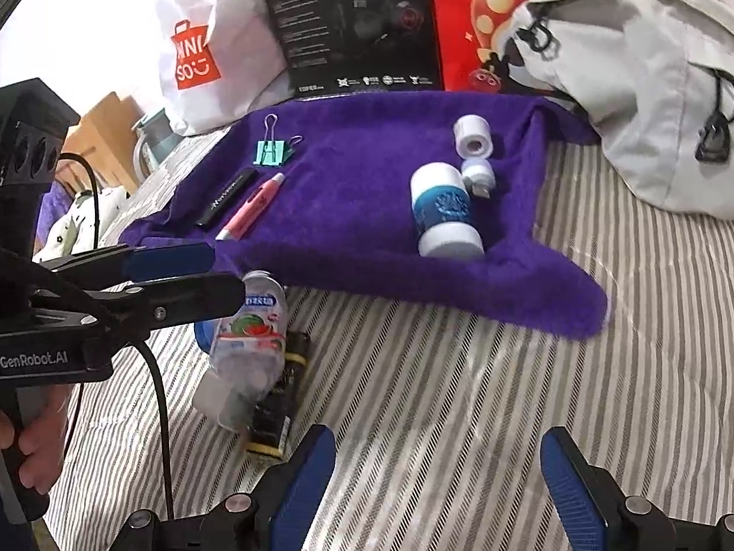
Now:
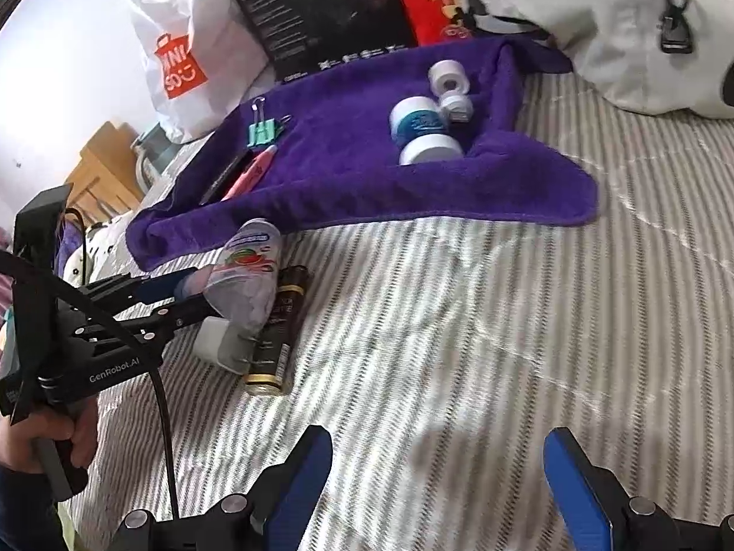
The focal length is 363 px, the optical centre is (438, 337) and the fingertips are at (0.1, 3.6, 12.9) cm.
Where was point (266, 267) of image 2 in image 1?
[274, 343]
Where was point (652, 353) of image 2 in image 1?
[626, 475]
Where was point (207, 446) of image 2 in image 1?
[204, 500]
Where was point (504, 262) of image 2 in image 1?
[508, 369]
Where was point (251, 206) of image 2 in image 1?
[256, 256]
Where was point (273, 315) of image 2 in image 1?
[275, 386]
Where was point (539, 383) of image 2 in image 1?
[524, 494]
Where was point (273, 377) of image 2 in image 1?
[274, 450]
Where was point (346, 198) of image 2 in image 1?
[359, 273]
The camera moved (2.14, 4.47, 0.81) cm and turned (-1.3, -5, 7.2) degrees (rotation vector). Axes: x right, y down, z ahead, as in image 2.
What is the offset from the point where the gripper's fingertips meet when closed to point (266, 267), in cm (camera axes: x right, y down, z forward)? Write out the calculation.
In image 1: (274, 343)
Lens distortion: too large to triangulate
Depth ≈ 16.7 cm
Right of the camera ≈ -8.7 cm
Down from the camera ≈ -3.5 cm
From the fingertips = (right, down, depth) − fingertips = (-8.7, -3.5, 16.7) − (0.1, 3.6, 12.9) = (-8.8, -7.1, 3.8) cm
If I closed now, would that point be between the fingertips? no
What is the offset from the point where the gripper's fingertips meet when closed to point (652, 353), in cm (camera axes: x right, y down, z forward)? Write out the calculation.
In image 1: (626, 475)
Lens distortion: too large to triangulate
Depth ≈ 13.9 cm
Right of the camera ≈ 9.4 cm
Down from the camera ≈ 0.7 cm
From the fingertips = (right, down, depth) − fingertips = (9.4, 0.7, 13.9) − (0.1, 3.6, 12.9) = (9.3, -2.9, 1.0) cm
If I closed now, would that point be between the fingertips? no
